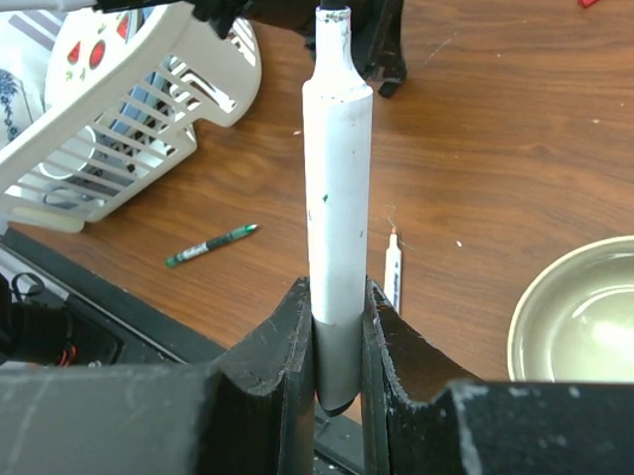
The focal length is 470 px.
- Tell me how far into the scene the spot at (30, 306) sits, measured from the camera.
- Close to 0.521 metres.
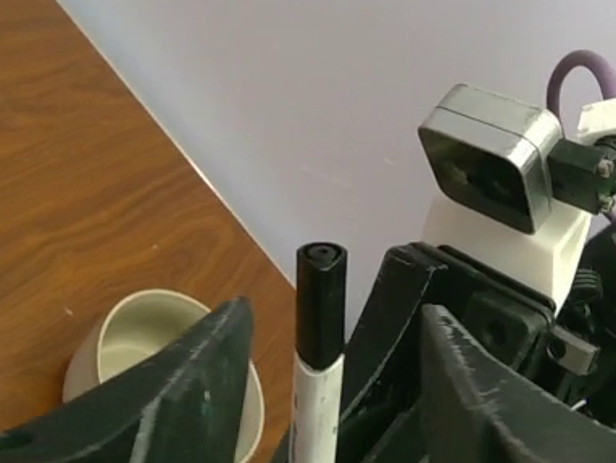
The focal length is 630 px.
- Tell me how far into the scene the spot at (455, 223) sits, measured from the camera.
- Close to 0.229 metres.
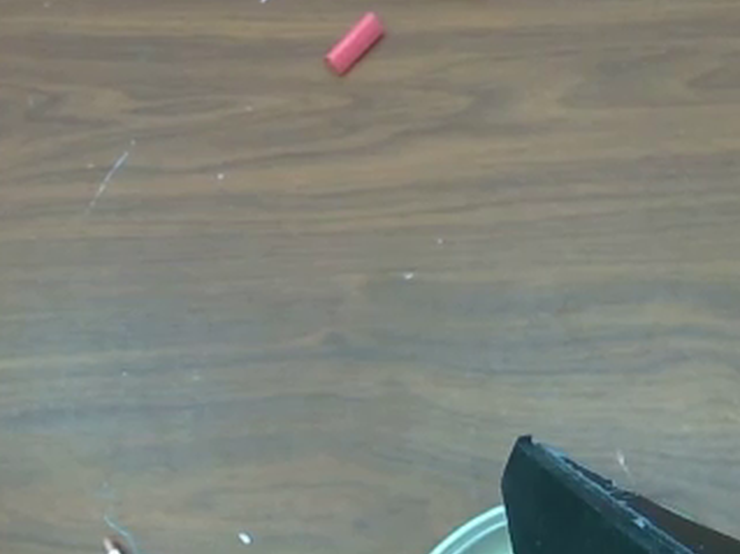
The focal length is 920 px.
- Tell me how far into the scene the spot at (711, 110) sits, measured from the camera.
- Close to 0.432 metres.
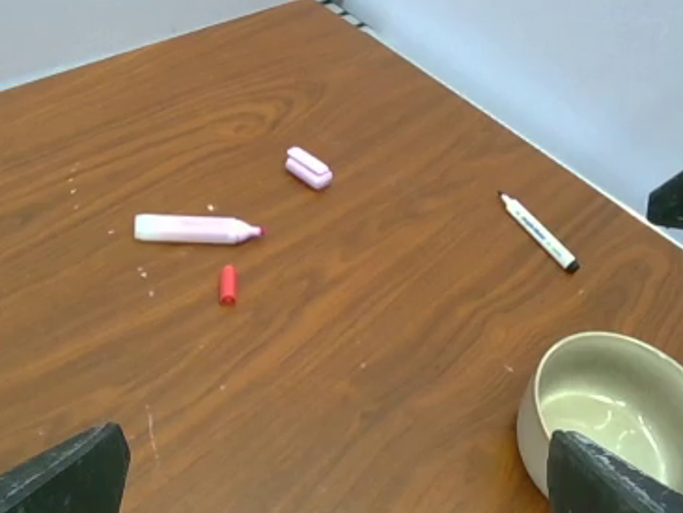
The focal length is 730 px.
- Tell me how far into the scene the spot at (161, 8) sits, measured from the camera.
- Close to 0.772 metres.
